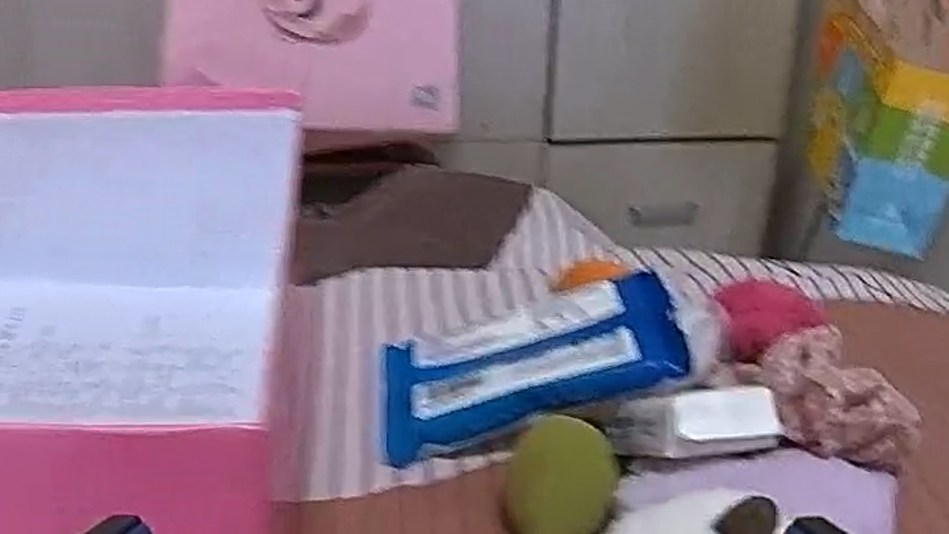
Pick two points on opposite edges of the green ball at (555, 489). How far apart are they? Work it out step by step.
True size ~ 3.9 cm
Edge pixels: (504, 489), (617, 489)
Apparent size = 617 - 504 = 113 px
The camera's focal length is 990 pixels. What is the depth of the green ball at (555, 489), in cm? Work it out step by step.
Distance = focal length * true size / apparent size = 990 * 3.9 / 113 = 34.2 cm
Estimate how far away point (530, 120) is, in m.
1.153
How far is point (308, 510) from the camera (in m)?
0.342
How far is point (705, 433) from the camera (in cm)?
32.0
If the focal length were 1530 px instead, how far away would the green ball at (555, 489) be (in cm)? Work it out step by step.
Distance = focal length * true size / apparent size = 1530 * 3.9 / 113 = 52.8 cm
